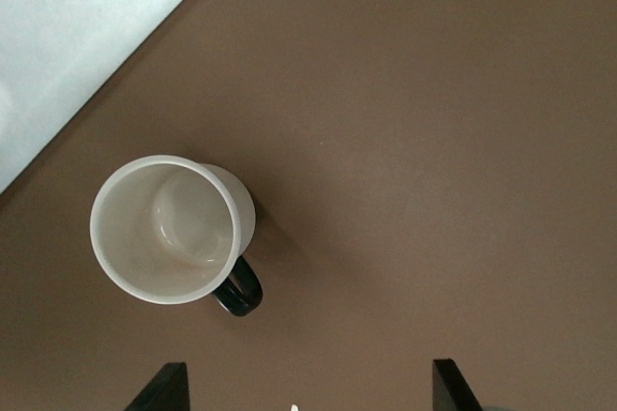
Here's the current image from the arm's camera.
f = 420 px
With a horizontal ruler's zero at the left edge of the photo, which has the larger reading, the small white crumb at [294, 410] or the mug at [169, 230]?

the small white crumb

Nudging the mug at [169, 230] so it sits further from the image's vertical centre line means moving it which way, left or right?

left

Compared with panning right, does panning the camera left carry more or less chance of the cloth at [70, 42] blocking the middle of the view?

more

